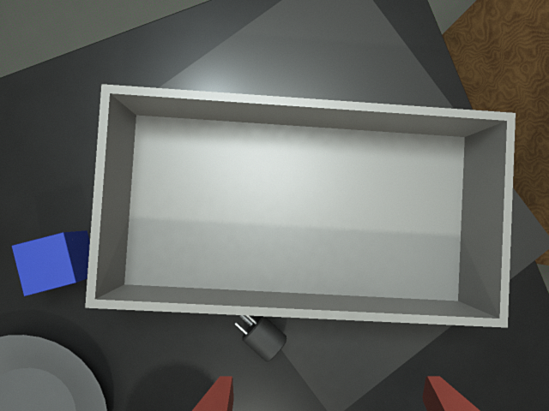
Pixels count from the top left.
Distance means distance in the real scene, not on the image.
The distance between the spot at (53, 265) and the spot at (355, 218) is 27.6 centimeters.
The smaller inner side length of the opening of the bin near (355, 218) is 16.4 centimeters.
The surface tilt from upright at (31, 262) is 90 degrees.
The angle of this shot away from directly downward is 3 degrees.
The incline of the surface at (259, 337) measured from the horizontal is 0 degrees.
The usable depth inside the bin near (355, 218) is 6.4 centimeters.
